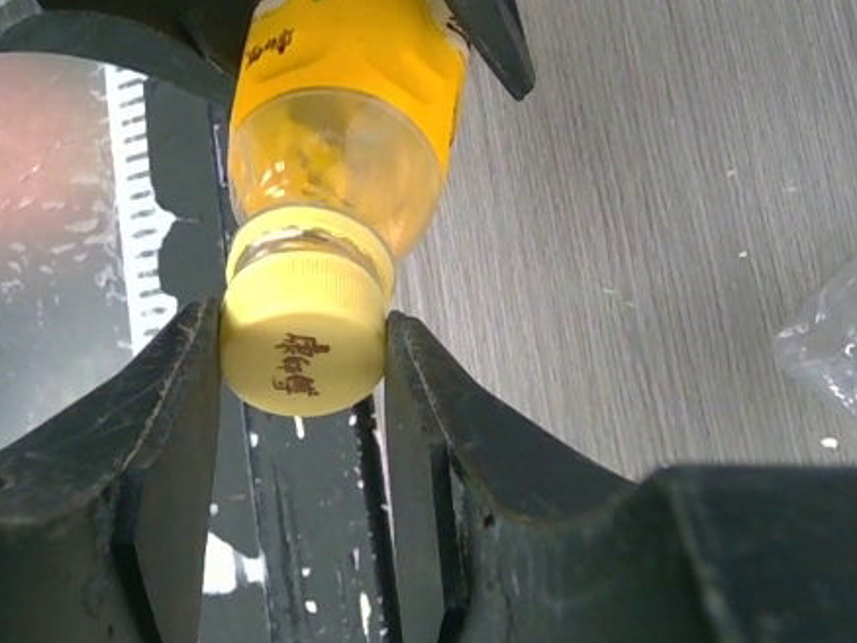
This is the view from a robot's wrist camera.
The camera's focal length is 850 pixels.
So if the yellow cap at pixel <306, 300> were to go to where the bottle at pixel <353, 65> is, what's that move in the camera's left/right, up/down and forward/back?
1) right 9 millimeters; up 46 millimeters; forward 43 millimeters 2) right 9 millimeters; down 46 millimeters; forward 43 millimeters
1
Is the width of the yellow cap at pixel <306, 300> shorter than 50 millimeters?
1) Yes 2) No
1
